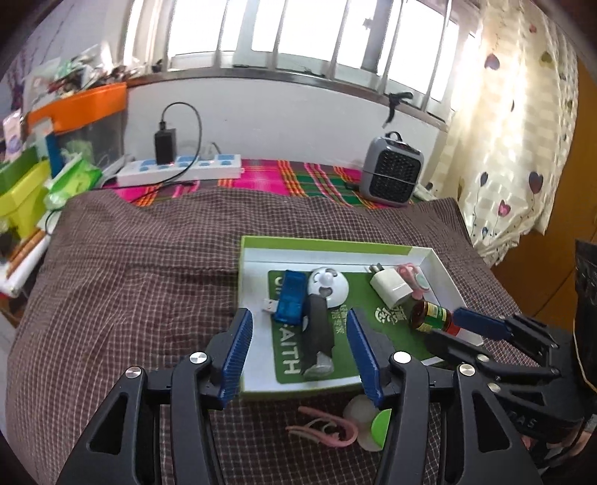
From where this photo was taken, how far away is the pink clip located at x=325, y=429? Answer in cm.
13.1
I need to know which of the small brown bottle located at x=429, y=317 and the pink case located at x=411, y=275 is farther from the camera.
pink case
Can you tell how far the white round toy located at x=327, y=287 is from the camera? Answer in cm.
21.0
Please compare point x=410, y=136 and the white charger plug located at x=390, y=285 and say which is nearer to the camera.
white charger plug located at x=390, y=285
